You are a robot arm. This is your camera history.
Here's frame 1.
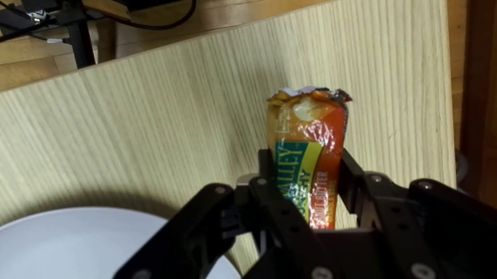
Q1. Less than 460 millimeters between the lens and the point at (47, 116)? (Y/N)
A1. Y.

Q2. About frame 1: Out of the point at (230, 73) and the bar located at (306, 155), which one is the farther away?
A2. The point at (230, 73) is farther.

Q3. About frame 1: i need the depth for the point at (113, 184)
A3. It's roughly 226 millimeters from the lens.

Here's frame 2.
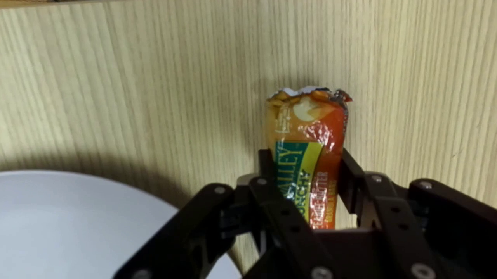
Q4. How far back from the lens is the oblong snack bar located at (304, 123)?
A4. Approximately 144 millimeters.

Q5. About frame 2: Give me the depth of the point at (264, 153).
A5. Its depth is about 159 millimeters.

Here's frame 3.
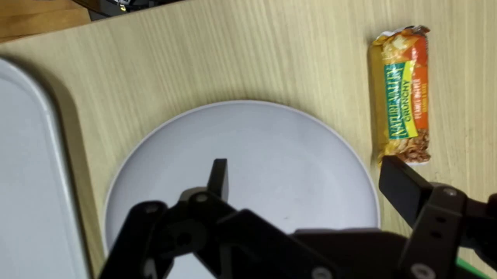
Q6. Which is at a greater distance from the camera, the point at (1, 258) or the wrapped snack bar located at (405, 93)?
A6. It would be the point at (1, 258).

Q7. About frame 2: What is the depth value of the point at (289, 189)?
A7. 151 millimeters or so.

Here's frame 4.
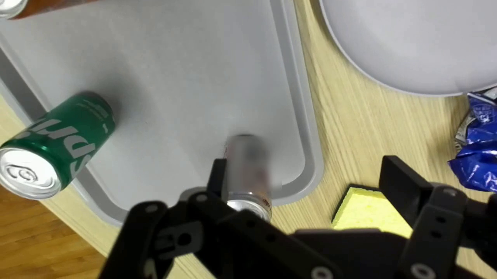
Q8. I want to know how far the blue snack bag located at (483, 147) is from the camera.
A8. The blue snack bag located at (483, 147) sits about 290 millimeters away.

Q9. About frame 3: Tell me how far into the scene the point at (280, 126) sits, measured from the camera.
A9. I'd estimate 261 millimeters.

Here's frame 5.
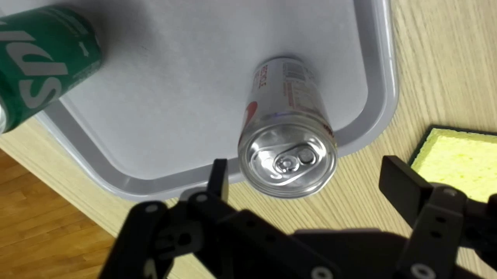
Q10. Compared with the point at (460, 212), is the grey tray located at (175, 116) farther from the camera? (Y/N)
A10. Y.

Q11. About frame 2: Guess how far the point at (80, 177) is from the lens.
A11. Close to 168 millimeters.

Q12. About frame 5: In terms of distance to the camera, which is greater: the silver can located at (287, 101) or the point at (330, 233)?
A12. I'd go with the silver can located at (287, 101).

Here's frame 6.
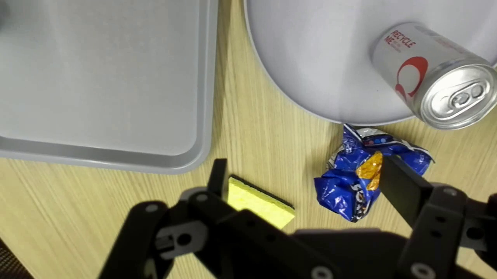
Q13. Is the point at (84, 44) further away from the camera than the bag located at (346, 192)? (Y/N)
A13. N.

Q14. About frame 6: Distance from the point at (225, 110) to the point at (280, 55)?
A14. The distance is about 89 millimeters.

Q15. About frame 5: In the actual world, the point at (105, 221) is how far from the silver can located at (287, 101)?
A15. Close to 316 millimeters.

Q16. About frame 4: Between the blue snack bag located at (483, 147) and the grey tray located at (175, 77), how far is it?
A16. The distance is about 325 millimeters.

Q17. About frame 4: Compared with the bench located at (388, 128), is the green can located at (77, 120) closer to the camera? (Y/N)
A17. Y.

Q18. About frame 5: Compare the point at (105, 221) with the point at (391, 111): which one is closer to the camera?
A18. The point at (391, 111), by the look of it.

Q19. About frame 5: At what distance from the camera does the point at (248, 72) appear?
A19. It's 238 millimeters away.

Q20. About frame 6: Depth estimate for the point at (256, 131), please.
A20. 346 millimeters from the camera.

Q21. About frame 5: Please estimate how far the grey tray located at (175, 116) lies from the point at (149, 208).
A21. They're about 170 millimeters apart.

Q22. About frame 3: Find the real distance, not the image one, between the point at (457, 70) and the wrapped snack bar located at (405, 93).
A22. Roughly 71 millimeters in a straight line.

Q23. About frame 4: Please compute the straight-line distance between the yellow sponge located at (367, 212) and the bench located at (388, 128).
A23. Looks like 116 millimeters.

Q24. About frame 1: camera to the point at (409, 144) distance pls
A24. I'd say 254 millimeters.

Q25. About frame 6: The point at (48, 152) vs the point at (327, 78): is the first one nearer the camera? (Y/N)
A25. N.

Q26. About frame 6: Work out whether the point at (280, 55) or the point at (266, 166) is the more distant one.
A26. The more distant is the point at (266, 166).

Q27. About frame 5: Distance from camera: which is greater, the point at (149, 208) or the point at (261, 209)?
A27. Farther: the point at (261, 209)

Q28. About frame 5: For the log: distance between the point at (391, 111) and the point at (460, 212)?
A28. The distance is about 152 millimeters.

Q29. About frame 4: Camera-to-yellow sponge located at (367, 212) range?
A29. Its depth is about 364 millimeters.

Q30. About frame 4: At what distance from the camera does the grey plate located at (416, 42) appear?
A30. It's roughly 269 millimeters from the lens.

